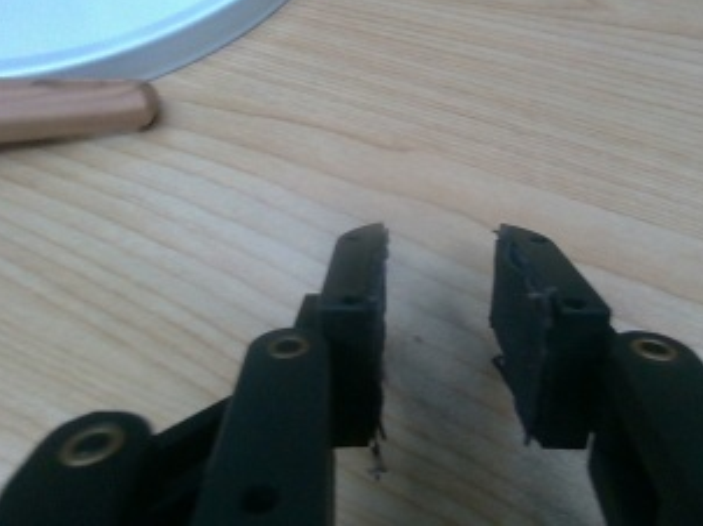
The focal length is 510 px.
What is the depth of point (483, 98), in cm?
16.0
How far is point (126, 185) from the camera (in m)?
0.143
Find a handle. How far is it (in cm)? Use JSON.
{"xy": [22, 112], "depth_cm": 13.9}
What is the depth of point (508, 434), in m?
0.105
